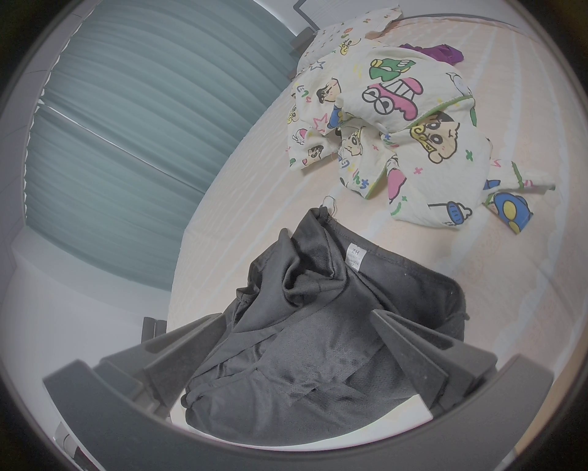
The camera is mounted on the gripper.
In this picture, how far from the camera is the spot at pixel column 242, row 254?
31.5 cm
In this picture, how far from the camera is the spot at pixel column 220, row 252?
40.4 cm
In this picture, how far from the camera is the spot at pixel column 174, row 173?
113.2 cm
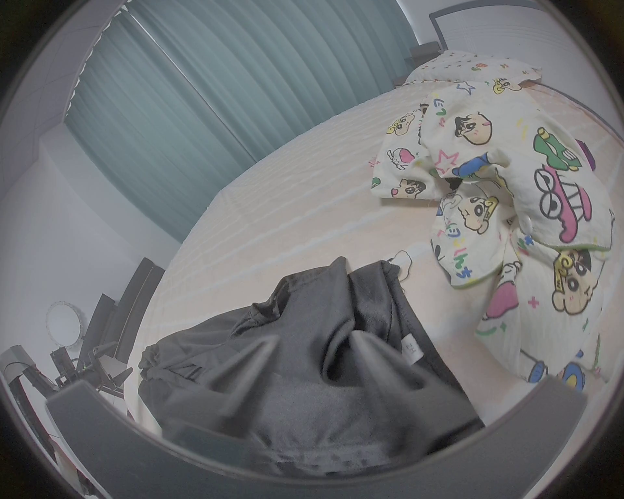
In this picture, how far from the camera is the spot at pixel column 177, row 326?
31.9 cm
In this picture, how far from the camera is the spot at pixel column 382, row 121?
41.7 cm
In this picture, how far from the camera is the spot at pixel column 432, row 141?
10.9 cm
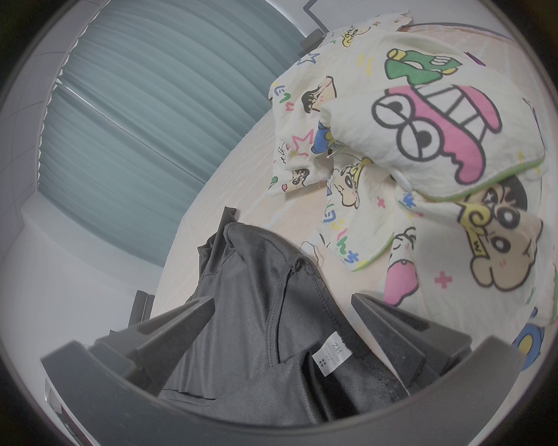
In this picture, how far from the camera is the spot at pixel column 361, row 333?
8.1 cm
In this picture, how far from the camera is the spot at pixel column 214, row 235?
31.3 cm
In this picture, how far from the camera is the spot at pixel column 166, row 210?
143.4 cm
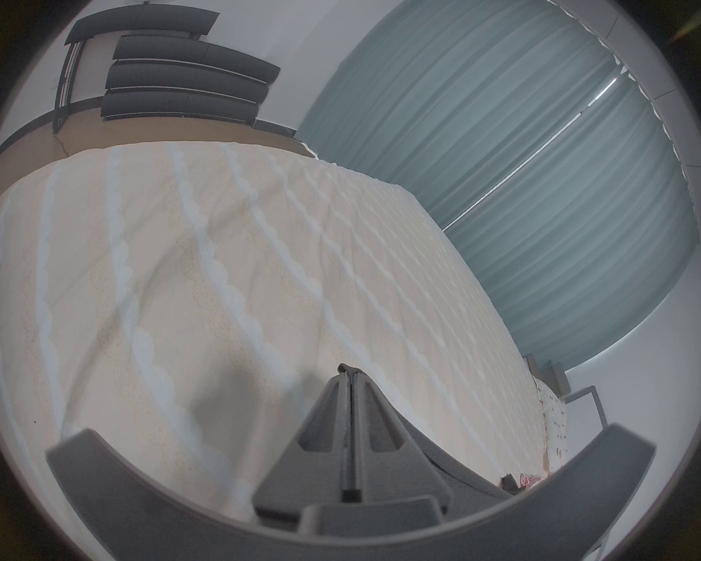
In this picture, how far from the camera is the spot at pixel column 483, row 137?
87.3 cm
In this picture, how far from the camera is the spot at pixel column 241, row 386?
10.9 cm
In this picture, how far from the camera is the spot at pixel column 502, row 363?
51.4 cm
